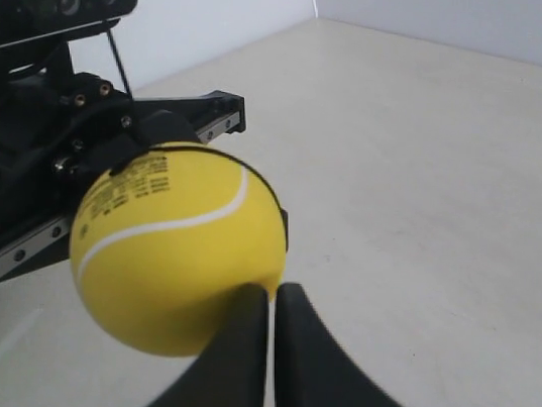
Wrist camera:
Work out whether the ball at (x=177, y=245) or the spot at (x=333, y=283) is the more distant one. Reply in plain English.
Of the pair the ball at (x=177, y=245) and the spot at (x=333, y=283), the one farther out is the spot at (x=333, y=283).

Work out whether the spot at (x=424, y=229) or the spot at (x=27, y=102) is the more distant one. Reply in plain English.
Of the pair the spot at (x=424, y=229) and the spot at (x=27, y=102), the one farther out is the spot at (x=424, y=229).

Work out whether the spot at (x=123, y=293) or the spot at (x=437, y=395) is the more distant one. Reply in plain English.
Of the pair the spot at (x=123, y=293) and the spot at (x=437, y=395), the one farther out is the spot at (x=437, y=395).

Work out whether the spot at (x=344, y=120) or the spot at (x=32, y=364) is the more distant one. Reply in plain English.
Of the pair the spot at (x=344, y=120) and the spot at (x=32, y=364), the one farther out is the spot at (x=344, y=120).

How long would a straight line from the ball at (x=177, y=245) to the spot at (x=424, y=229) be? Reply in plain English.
The ball at (x=177, y=245) and the spot at (x=424, y=229) sit about 13.3 inches from each other.

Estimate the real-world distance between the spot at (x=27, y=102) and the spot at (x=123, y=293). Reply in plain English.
The estimated distance from the spot at (x=123, y=293) to the spot at (x=27, y=102) is 4.9 inches.

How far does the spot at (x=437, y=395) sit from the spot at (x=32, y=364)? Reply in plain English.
The 3D distance between the spot at (x=32, y=364) and the spot at (x=437, y=395) comes to 11.8 inches.

